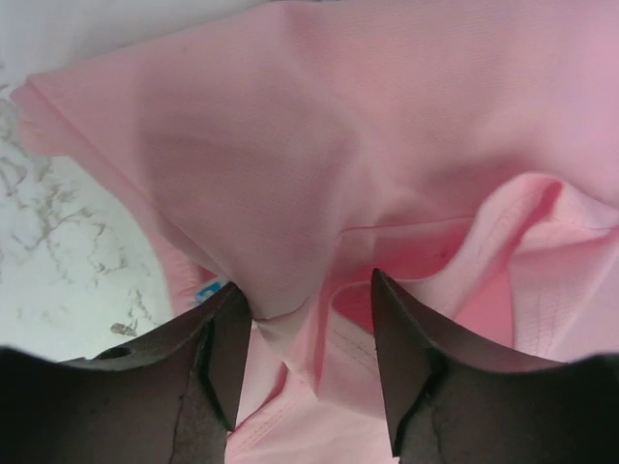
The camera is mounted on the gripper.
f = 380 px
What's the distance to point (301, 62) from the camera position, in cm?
Point (301, 62) sits about 13.1 cm away.
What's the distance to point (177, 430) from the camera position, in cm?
Point (177, 430) sits about 6.7 cm away.
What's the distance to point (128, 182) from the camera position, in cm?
Point (128, 182) sits about 13.7 cm away.
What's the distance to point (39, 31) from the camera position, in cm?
Point (39, 31) sits about 11.5 cm away.
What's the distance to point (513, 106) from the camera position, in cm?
Point (513, 106) sits about 14.7 cm away.
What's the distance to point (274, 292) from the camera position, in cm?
Point (274, 292) sits about 15.5 cm away.
